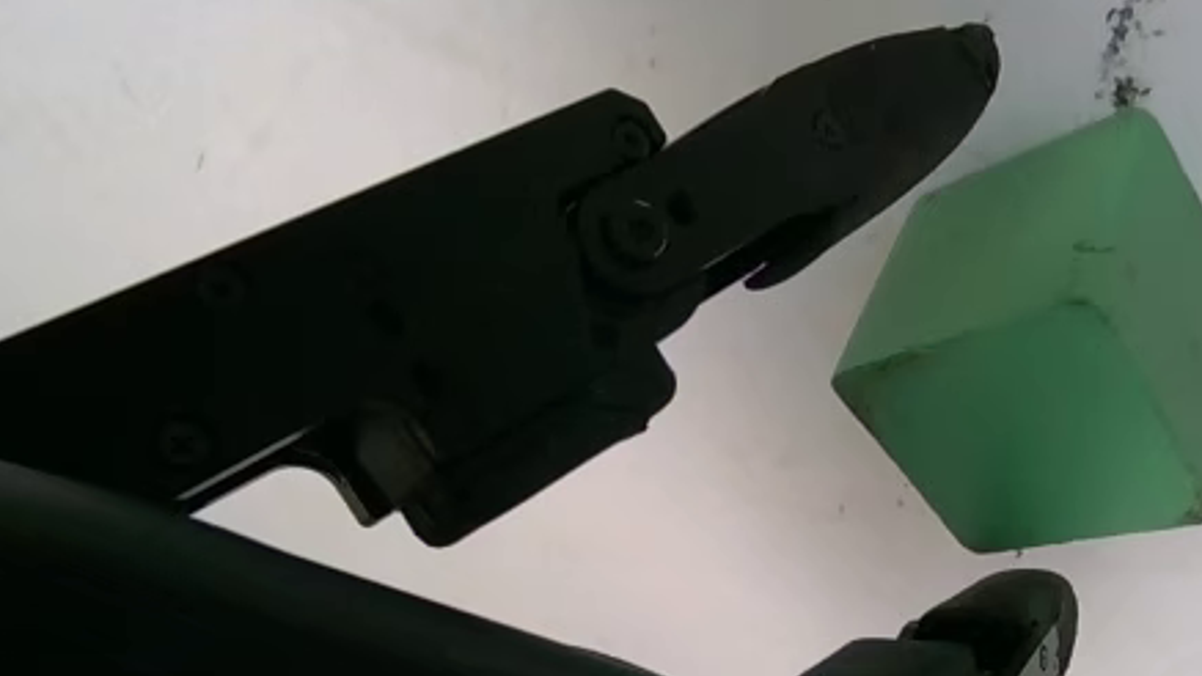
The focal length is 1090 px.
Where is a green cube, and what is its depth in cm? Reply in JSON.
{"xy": [1049, 344], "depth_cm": 15.3}
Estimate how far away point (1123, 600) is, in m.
0.273
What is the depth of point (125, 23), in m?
0.253
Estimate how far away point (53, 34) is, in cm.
26.7
